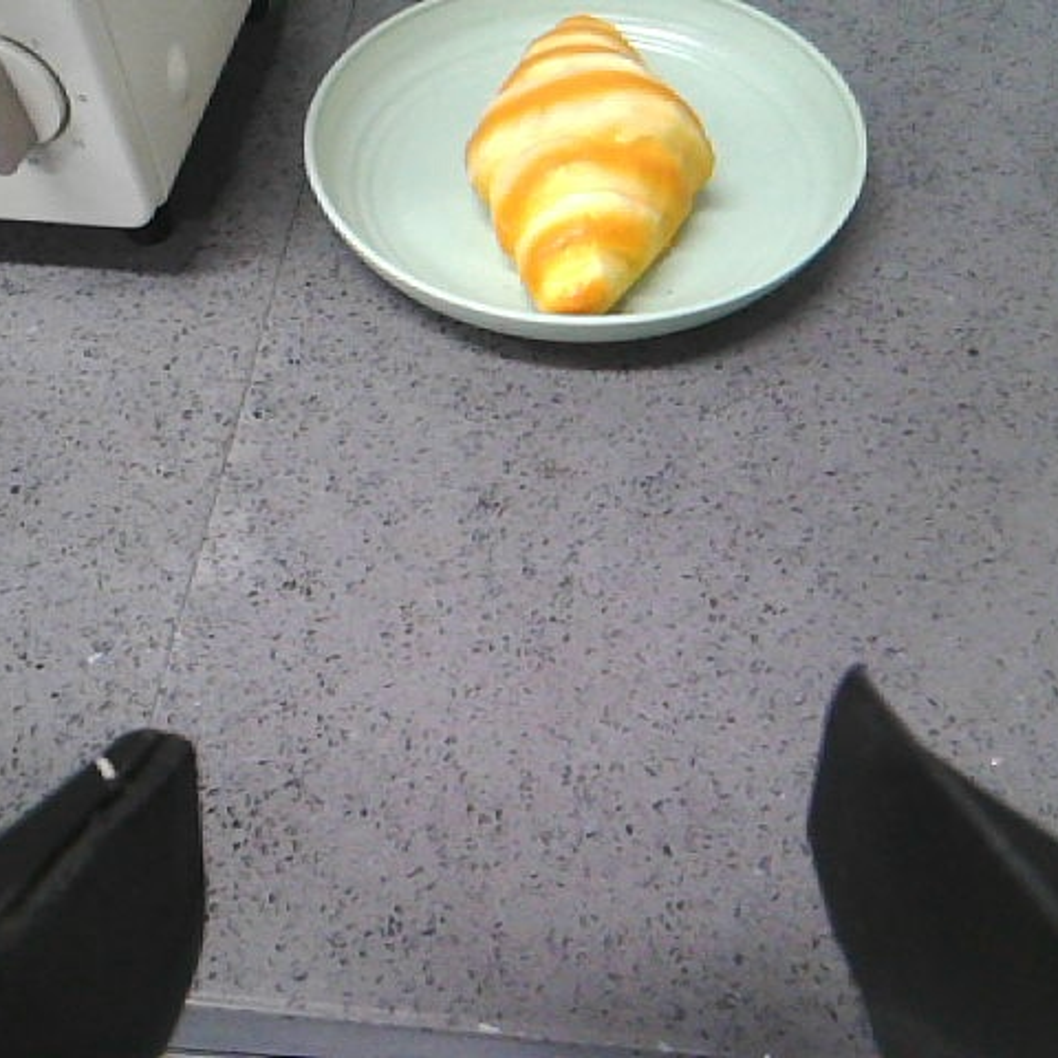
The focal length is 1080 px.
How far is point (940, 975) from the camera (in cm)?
8.7
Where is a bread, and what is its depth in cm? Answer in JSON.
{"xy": [589, 159], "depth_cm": 34.7}
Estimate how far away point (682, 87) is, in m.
0.427
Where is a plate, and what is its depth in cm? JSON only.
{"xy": [400, 104], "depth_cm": 42.0}
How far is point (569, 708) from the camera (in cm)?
28.8
